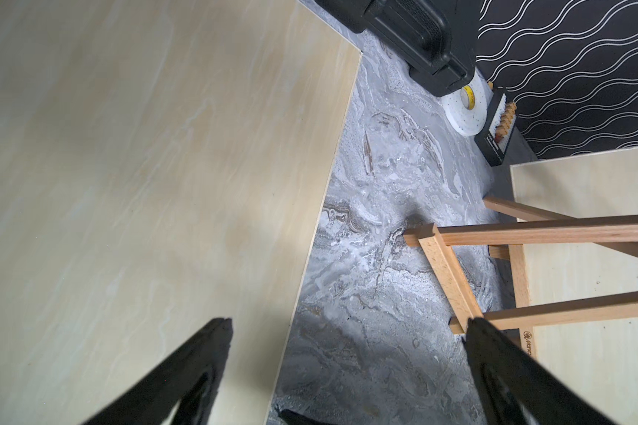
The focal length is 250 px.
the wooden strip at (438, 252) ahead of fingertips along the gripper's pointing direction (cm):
16.4
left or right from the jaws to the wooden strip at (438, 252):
right
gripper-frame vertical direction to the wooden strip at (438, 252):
down
